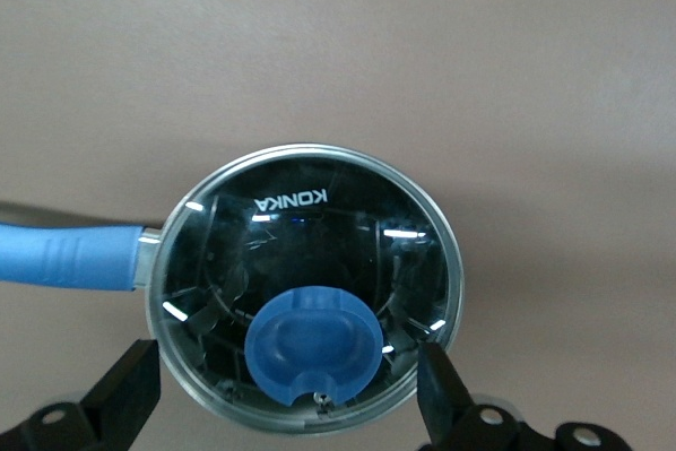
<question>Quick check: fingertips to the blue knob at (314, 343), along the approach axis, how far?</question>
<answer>about 2.5 centimetres</answer>
